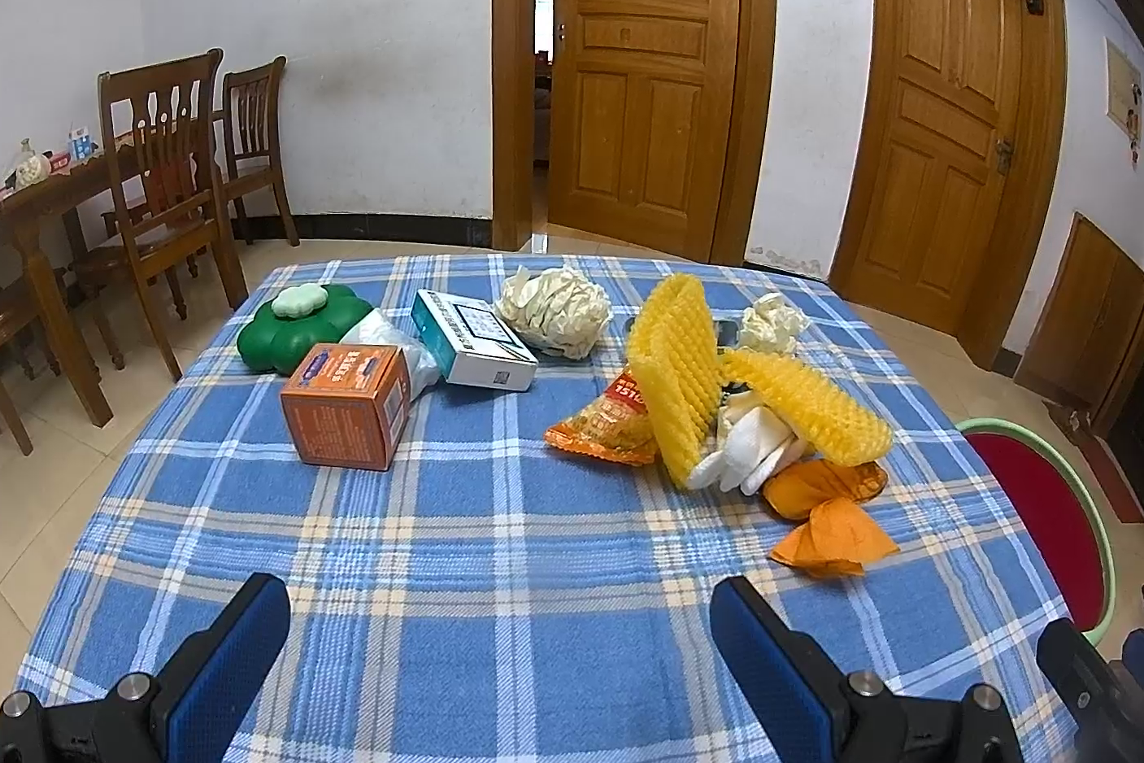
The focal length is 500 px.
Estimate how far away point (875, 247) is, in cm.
153.6
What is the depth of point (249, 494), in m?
0.22
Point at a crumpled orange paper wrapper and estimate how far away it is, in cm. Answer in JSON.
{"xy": [831, 523], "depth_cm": 17.5}
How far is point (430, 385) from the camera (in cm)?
28.1
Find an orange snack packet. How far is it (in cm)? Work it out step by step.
Location: (607, 424)
Endpoints: (587, 405), (636, 466)
Apparent size = sqrt((636 - 587)**2 + (466 - 405)**2) = 78 px
Physical size ~ 3.8 cm
Distance from the camera = focal length * physical size / apparent size = 500 * 3.8 / 78 = 24.4 cm
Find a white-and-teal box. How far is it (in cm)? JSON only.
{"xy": [476, 340], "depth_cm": 26.6}
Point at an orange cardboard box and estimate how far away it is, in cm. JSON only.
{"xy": [347, 404], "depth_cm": 20.9}
